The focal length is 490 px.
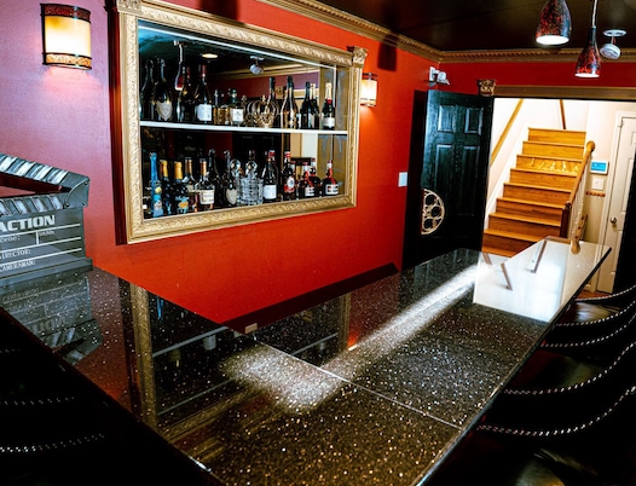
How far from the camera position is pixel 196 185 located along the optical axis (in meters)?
2.94

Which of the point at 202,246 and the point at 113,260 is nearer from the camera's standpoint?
the point at 113,260

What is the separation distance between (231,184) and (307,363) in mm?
2034

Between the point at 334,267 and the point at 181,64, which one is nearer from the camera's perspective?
the point at 181,64

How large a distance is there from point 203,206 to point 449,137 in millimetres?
2695

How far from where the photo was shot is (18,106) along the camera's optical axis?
6.69 feet

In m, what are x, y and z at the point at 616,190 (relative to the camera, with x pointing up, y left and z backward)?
(0.64, -3.60, -5.83)

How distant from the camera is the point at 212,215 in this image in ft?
9.47

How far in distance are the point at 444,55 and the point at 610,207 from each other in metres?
2.90

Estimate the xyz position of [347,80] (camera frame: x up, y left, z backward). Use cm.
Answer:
(124, -23, -371)

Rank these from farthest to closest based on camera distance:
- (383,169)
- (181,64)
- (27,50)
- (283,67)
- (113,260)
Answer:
(383,169)
(283,67)
(181,64)
(113,260)
(27,50)

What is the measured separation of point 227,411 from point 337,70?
3.18m

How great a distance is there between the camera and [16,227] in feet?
6.06

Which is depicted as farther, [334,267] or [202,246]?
[334,267]

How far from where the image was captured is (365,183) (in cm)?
420

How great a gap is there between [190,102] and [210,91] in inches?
13.6

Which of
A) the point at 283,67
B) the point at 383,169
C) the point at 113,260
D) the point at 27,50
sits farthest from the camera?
the point at 383,169

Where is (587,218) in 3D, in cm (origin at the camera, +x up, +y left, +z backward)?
(32, -344, -618)

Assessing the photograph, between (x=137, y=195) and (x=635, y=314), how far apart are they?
2300mm

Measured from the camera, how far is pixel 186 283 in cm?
286

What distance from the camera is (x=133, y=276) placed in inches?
101

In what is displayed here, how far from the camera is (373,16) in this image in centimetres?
356

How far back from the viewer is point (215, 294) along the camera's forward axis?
3.05 m
